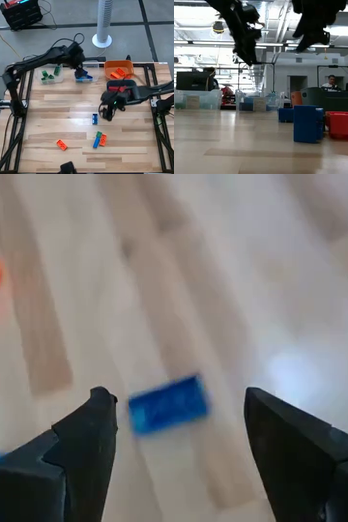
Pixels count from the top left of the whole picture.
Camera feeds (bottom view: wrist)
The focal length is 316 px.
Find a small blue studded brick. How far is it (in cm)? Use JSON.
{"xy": [167, 406], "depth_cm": 26.0}
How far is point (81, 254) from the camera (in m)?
0.351
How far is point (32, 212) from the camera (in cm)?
38.9
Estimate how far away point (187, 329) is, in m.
0.295
